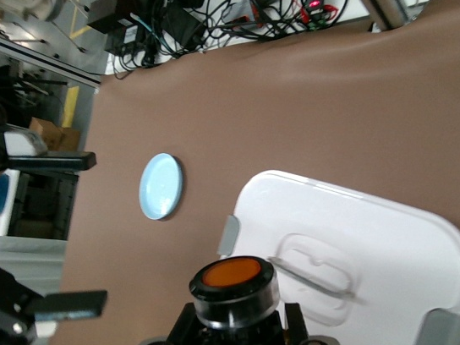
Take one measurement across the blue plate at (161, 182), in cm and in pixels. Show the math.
Actual span ≈ 18.0 cm
Edges: (160, 154), (160, 218)
Apparent span = 218 − 154 = 64 px
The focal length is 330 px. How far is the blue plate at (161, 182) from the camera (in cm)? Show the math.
Distance from the camera = focal length × actual span / apparent span = 330 × 18.0 / 64 = 92.8 cm
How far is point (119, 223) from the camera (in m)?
1.04
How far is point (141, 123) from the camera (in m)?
1.04
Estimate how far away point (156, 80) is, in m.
1.01
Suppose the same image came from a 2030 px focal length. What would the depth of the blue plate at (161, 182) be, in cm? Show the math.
Distance from the camera = focal length × actual span / apparent span = 2030 × 18.0 / 64 = 570.9 cm
